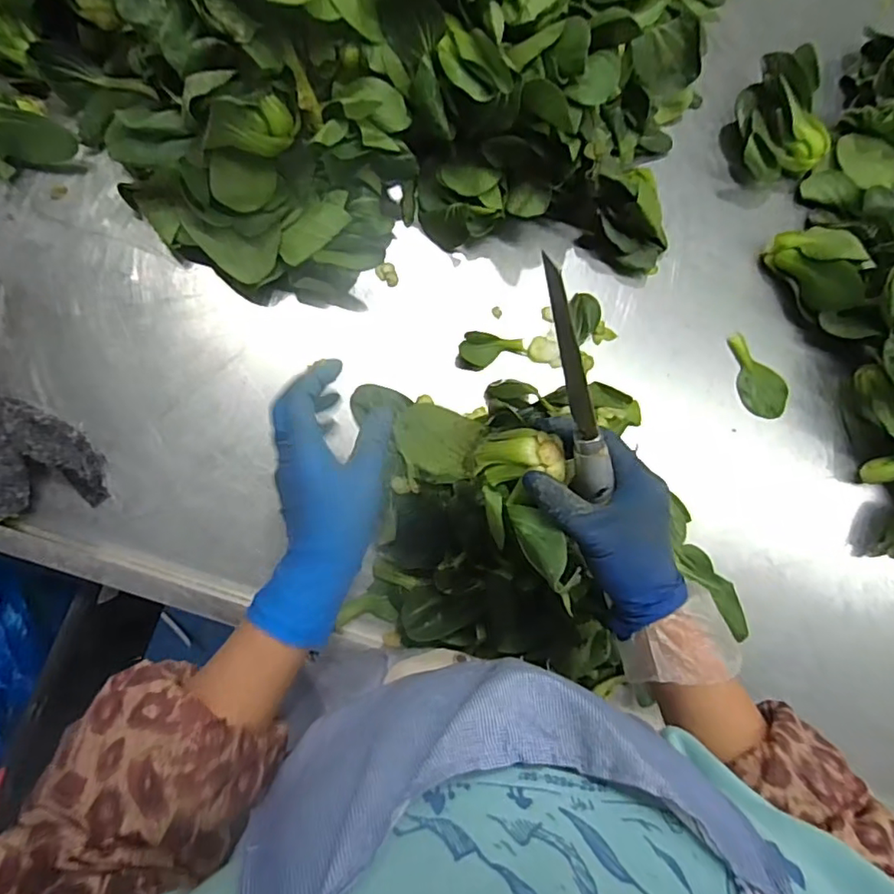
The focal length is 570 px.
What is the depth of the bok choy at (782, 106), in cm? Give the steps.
Edges: (776, 51), (775, 183)
Actual size ≈ 13.4 cm
Apparent size = √((776 − 775)² + (183 − 51)²) = 132 px
Depth = focal length × actual size ÷ apparent size = 570 × 13.4 ÷ 132 = 57.9 cm
